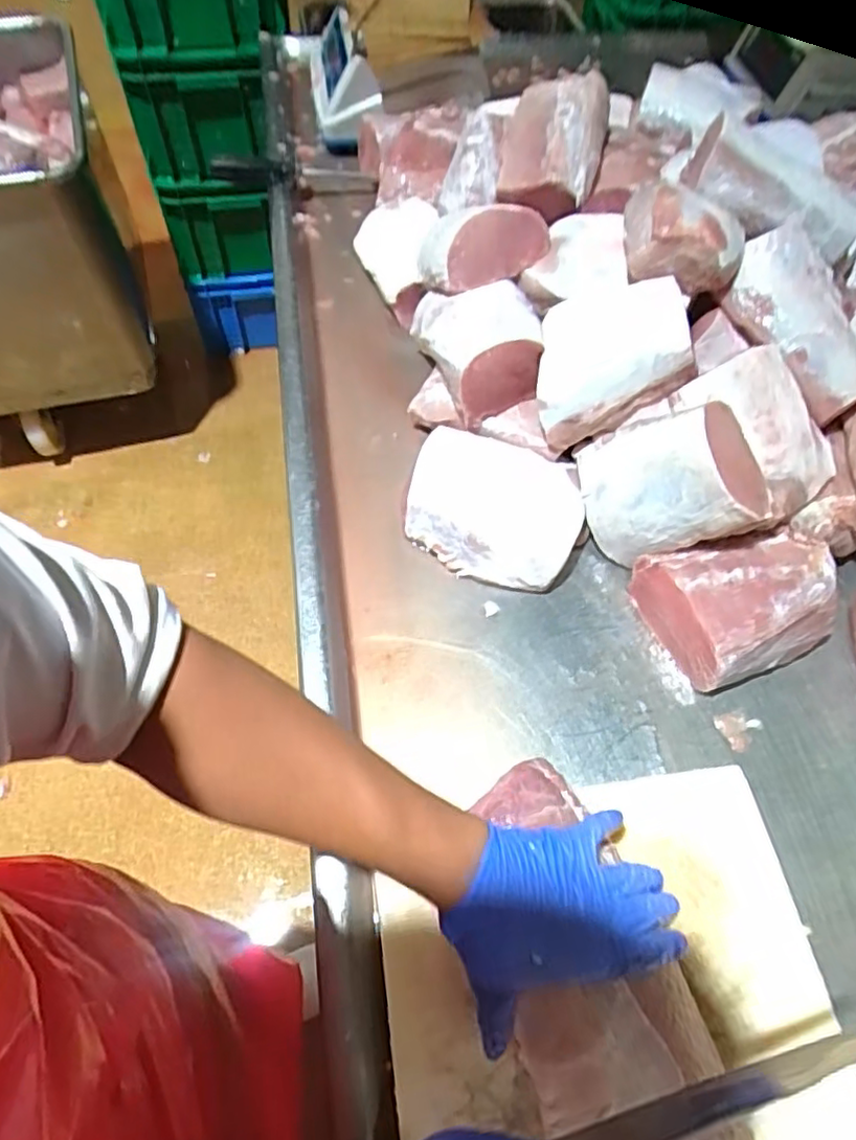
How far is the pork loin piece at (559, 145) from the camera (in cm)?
79.0
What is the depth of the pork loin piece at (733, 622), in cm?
60.7
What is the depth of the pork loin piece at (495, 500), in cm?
66.3
